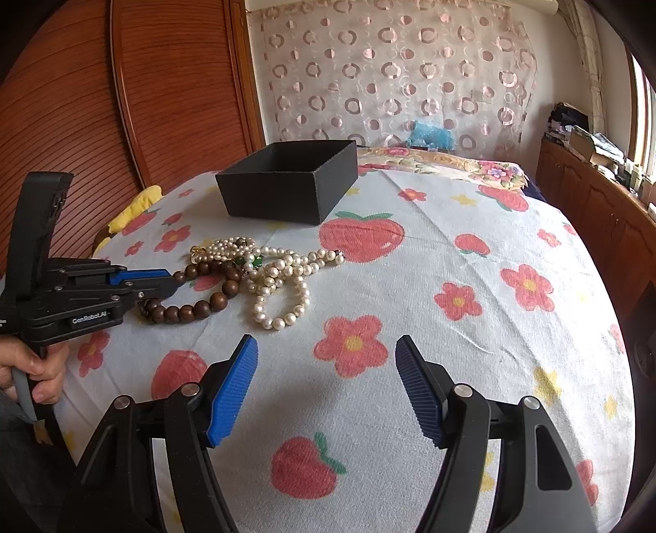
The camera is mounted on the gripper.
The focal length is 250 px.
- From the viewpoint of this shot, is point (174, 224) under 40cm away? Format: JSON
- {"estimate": true}
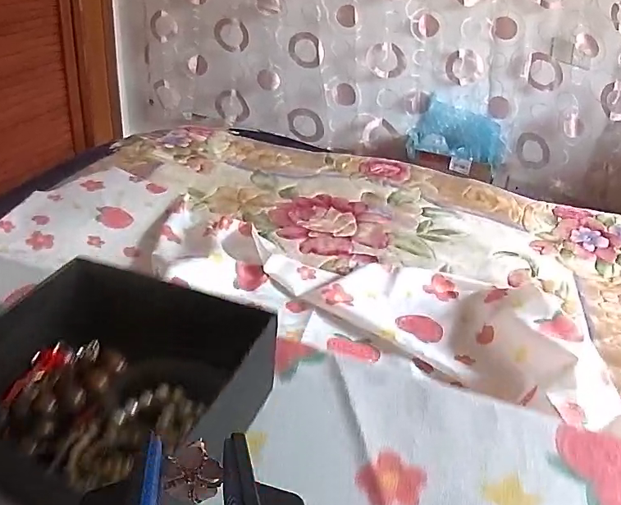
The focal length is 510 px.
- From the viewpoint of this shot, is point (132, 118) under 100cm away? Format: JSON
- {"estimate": false}
